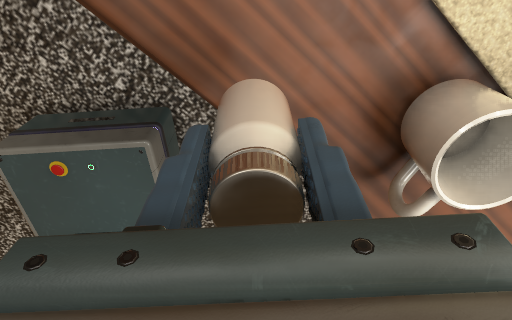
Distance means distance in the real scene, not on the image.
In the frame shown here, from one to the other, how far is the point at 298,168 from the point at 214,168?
0.036m

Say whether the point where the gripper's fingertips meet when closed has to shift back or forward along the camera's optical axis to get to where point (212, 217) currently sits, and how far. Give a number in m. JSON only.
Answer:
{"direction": "back", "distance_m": 0.040}

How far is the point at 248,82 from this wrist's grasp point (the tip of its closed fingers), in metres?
0.036

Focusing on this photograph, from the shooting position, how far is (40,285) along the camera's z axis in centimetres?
6.7

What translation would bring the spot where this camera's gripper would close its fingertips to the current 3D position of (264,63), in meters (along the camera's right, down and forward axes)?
(0.007, -0.061, 0.081)

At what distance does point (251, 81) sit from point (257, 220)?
0.086m

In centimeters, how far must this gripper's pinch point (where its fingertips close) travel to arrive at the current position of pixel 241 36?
10.5

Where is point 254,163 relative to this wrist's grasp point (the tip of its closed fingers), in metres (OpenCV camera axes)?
(0.000, 0.011, -0.049)

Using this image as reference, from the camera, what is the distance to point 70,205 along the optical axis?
96.4 centimetres

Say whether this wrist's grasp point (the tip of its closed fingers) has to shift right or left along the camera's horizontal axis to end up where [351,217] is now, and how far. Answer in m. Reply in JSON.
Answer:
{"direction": "right", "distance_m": 0.028}

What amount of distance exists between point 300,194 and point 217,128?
0.053 meters

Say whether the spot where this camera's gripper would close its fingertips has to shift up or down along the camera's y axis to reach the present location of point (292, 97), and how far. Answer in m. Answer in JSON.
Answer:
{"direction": "up", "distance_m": 0.038}

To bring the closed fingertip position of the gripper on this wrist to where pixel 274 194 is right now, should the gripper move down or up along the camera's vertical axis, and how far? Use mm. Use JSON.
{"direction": "down", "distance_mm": 23}

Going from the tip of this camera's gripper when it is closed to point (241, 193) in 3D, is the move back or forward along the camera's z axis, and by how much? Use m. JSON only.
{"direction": "back", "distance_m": 0.046}

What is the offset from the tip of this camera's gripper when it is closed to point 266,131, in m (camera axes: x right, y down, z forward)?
(0.005, -0.001, -0.029)

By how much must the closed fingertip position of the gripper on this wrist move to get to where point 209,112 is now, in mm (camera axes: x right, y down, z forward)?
(-152, -145, 924)

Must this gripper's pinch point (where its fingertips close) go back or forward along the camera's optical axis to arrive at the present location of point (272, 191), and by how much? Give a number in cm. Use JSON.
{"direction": "back", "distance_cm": 4.6}

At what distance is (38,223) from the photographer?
1.001 m

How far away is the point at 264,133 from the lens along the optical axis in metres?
0.133

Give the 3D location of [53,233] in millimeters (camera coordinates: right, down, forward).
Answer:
(-623, 226, 1022)
